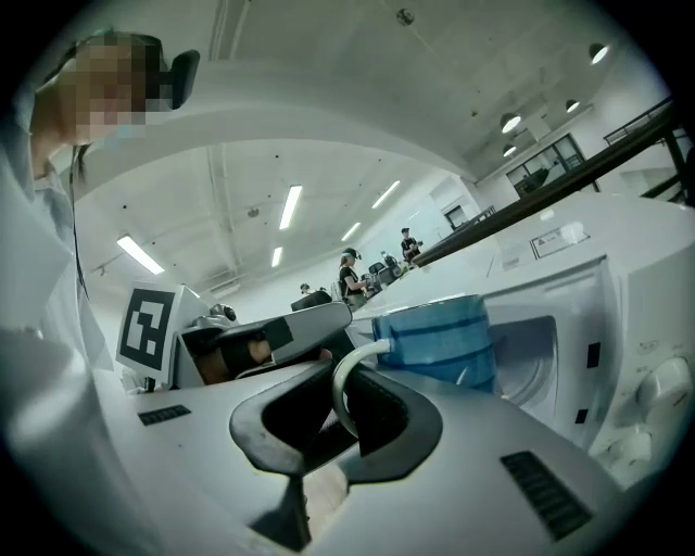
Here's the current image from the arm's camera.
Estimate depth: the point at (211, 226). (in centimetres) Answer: 260 centimetres
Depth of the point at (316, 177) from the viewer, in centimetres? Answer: 322 centimetres
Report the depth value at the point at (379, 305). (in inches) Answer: 11 inches
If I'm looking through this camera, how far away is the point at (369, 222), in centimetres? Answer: 563 centimetres
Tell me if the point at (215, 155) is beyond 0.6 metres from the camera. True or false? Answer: true
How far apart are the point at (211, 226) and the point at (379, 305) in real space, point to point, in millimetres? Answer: 3708 millimetres
